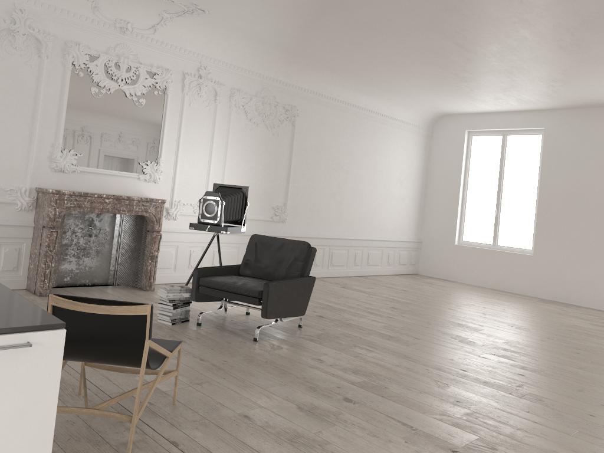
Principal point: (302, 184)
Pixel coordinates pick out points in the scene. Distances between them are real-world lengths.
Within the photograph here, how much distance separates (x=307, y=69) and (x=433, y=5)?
3.51 meters

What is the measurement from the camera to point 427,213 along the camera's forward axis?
12.4 m

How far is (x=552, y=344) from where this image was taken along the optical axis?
20.8 ft

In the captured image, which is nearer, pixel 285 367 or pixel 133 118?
pixel 285 367

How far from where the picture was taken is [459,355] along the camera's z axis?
17.4ft

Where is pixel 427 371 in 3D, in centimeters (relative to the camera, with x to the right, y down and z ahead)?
(113, 167, 468)

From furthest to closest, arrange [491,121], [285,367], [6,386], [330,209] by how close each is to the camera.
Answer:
[491,121], [330,209], [285,367], [6,386]

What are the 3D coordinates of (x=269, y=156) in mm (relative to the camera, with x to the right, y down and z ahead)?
(-554, -485, 8978)

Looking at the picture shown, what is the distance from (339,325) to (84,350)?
3790 millimetres

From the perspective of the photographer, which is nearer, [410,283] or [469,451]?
[469,451]

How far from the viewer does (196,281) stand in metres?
5.44

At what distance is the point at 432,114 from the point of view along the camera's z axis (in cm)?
1215

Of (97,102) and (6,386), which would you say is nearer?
(6,386)

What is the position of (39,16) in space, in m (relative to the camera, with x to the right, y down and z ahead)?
(-3.15, -2.03, 6.27)

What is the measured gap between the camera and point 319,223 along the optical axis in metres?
9.95

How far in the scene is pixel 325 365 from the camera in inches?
178

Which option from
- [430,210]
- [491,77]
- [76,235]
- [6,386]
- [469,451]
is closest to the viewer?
[6,386]

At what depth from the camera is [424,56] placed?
26.3 ft

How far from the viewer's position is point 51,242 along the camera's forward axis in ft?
19.9

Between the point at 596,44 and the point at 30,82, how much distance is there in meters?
7.10

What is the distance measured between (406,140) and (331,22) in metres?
5.45

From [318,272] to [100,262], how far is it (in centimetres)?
425

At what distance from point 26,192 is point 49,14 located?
218 cm
